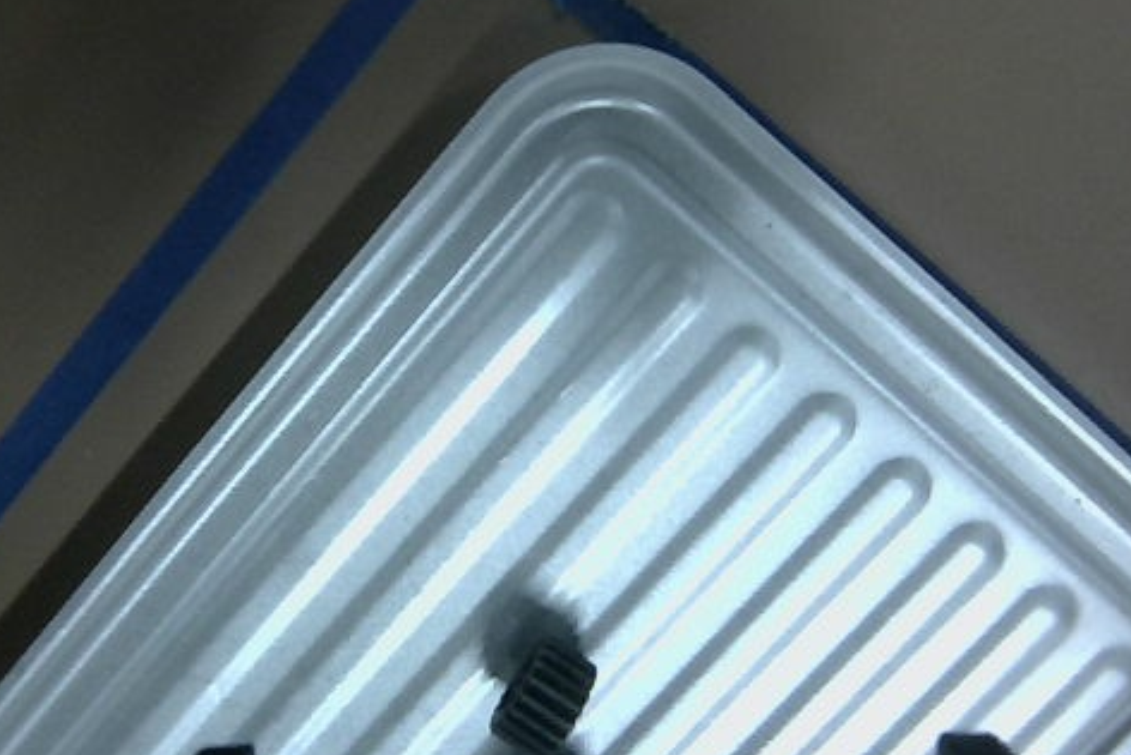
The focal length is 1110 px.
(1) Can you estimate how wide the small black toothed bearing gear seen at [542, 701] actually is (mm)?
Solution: 14mm
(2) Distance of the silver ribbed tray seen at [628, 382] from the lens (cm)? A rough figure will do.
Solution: 22cm
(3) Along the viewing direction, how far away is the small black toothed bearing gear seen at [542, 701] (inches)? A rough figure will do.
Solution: 9in
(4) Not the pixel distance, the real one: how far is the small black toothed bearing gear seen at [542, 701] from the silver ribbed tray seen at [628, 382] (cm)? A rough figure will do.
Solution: 6cm
